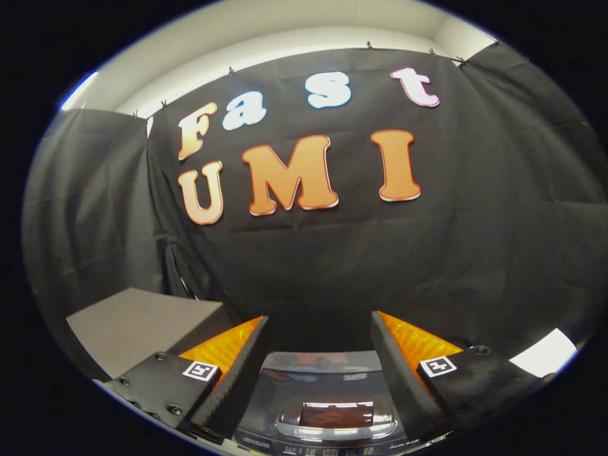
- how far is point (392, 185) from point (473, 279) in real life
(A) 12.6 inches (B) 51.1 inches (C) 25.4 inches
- (C)
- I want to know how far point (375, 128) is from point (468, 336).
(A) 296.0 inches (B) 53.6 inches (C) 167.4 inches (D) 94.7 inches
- (B)
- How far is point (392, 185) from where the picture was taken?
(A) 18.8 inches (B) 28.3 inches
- (B)
